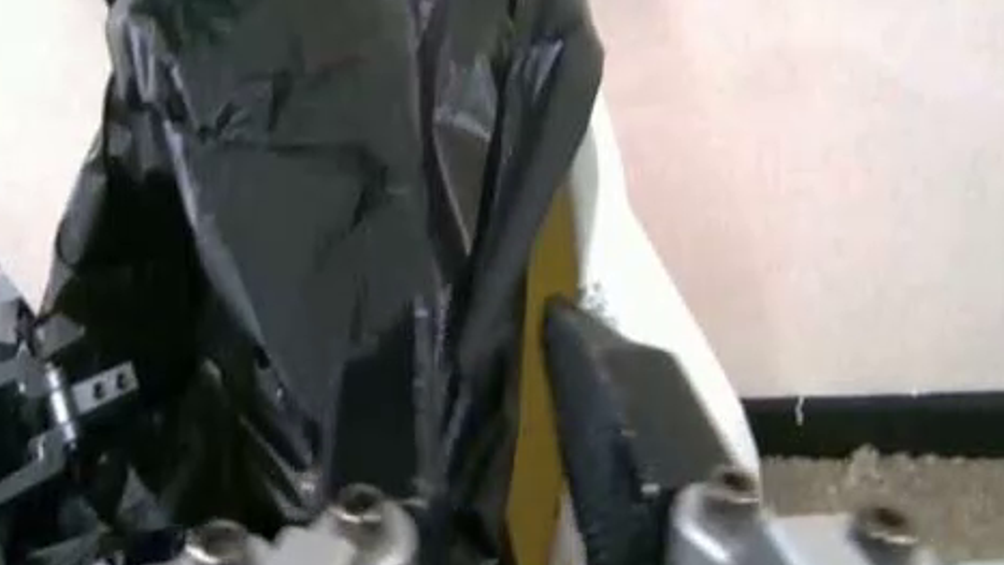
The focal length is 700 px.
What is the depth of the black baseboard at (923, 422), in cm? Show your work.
Physical size ≈ 4.4 cm
Edge pixels: (923, 396), (923, 454)
Size in pixels = 454 - 396 = 58 px
Distance from the camera = focal length · physical size / size in pixels = 700 · 4.4 / 58 = 53.1 cm
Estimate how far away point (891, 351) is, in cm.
50.7
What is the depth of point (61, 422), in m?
0.265
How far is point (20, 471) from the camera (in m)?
0.259
